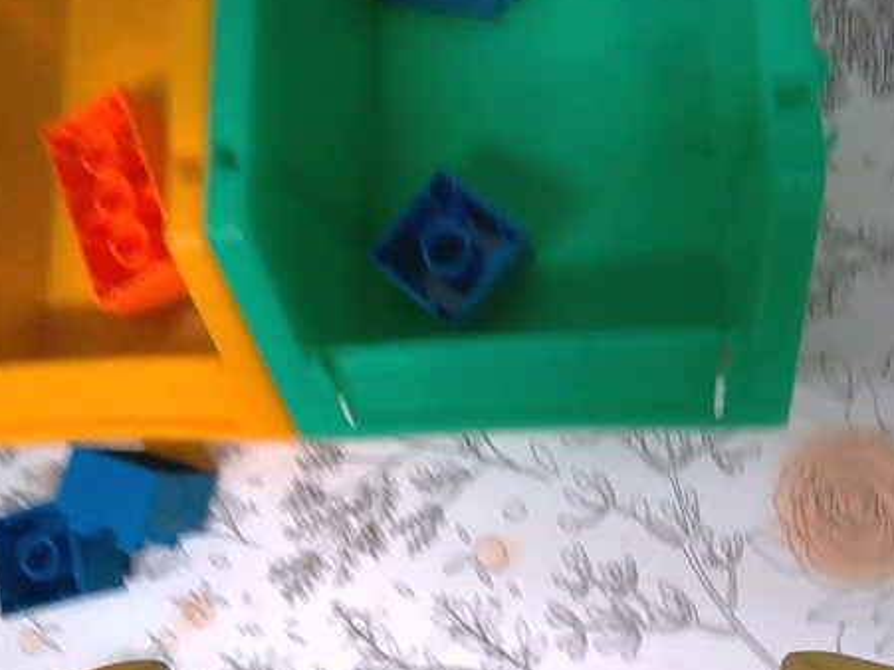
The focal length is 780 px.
Ignore everything else; how wide is the small blue four-stud plastic brick near [450, 250]?

3 centimetres

Between the orange plastic brick near [111, 191] and the green container near [631, 115], what's the distance?

16 centimetres

